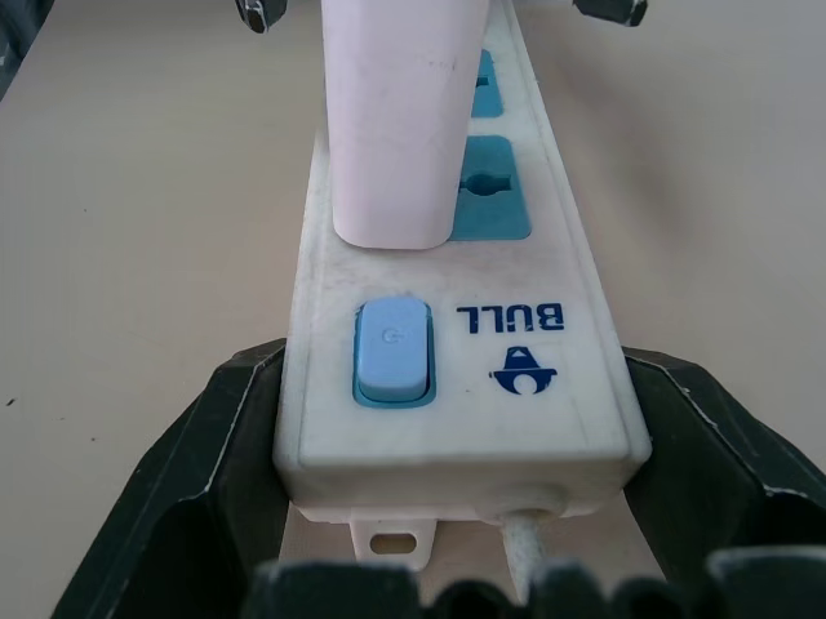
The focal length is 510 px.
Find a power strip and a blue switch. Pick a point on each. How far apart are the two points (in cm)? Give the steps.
Power strip: pixel (529, 424), depth ≈ 7.6 cm
Blue switch: pixel (391, 338), depth ≈ 8.2 cm
Offset in the image plane ≈ 2.4 cm
Depth offset = 8.2 - 7.6 = 0.6 cm
Total distance = √(offset in the image plane² + depth offset²) = √(2.4² + 0.6²) = 2.5 cm
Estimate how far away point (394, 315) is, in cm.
8.5
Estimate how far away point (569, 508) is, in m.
0.080
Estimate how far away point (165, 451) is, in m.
0.064
